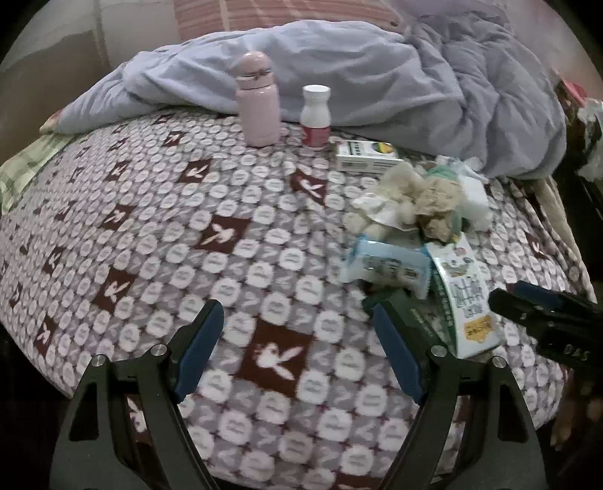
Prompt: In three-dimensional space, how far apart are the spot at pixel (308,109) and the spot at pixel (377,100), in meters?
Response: 0.11

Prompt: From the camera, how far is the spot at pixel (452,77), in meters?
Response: 0.24

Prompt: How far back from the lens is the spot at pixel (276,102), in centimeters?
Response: 32

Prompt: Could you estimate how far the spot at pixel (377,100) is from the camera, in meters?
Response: 0.30

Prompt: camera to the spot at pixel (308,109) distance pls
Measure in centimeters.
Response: 31

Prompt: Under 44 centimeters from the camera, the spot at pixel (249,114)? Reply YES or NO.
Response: YES.

